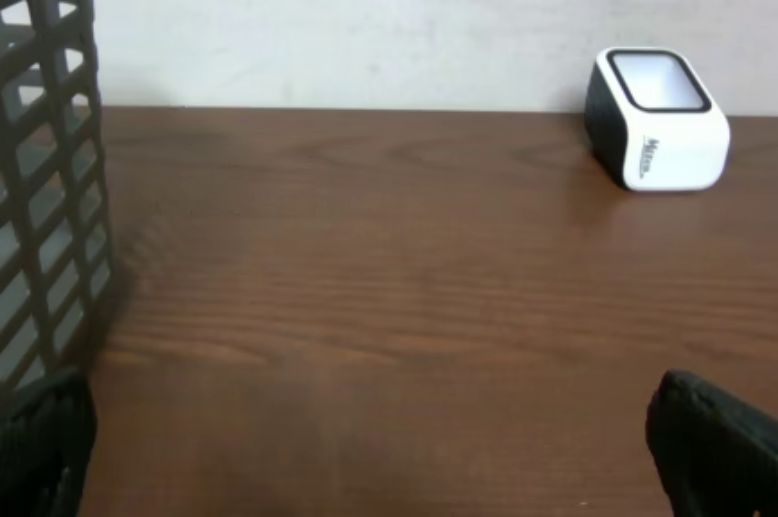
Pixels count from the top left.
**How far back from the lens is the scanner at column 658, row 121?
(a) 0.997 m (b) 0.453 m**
b

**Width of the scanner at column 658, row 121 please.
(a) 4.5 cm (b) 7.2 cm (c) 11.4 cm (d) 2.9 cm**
c

